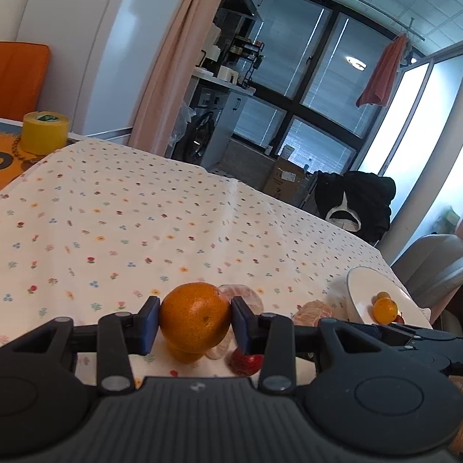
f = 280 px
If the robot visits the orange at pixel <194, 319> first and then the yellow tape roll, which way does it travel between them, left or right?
left
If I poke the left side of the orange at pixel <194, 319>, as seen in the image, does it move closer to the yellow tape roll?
no
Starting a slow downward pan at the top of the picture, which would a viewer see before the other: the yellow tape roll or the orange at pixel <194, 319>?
the yellow tape roll
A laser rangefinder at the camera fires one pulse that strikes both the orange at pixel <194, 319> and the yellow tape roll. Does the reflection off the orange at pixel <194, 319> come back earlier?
yes
